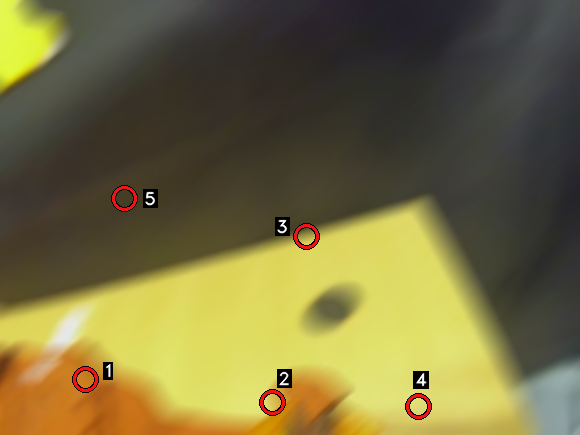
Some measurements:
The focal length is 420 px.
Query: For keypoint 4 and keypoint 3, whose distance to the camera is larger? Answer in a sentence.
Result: Keypoint 3 is further away.
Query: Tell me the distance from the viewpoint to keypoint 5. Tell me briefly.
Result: Looks like 485 mm.
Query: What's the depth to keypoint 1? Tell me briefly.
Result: Estimated at 392 mm.
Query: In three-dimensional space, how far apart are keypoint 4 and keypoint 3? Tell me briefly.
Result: approx 297 mm
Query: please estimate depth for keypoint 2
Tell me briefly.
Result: Maybe 328 mm.
